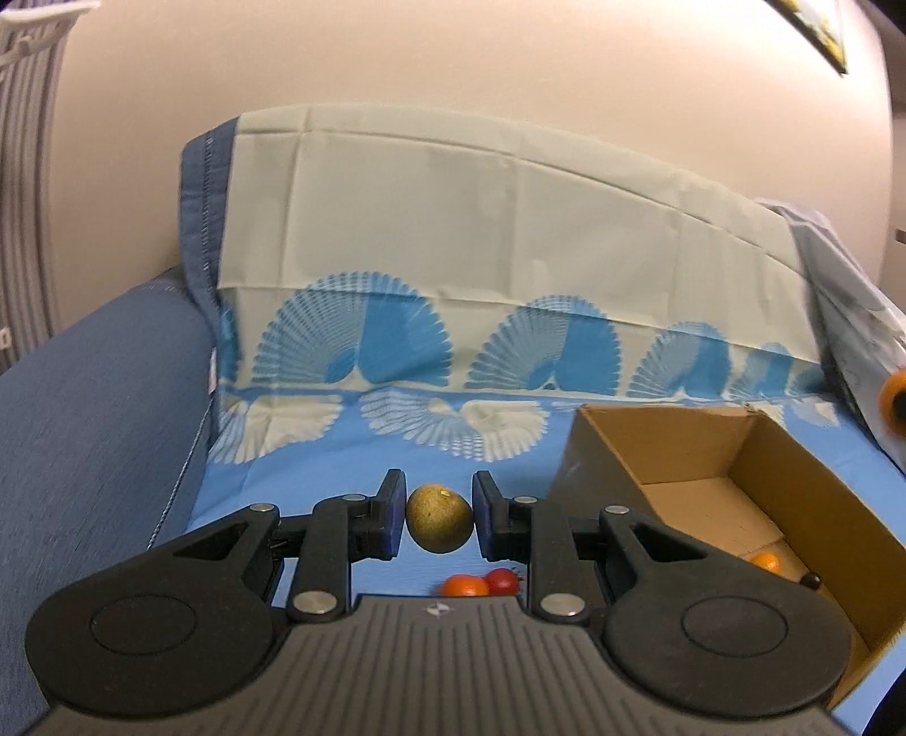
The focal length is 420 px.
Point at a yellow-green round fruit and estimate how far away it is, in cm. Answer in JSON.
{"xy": [439, 514], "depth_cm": 13.0}
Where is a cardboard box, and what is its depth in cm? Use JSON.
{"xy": [722, 474], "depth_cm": 45.4}
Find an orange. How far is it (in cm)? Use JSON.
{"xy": [457, 586], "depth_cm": 30.4}
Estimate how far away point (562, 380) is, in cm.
65.0
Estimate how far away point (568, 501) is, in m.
0.373
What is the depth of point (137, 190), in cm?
56.0
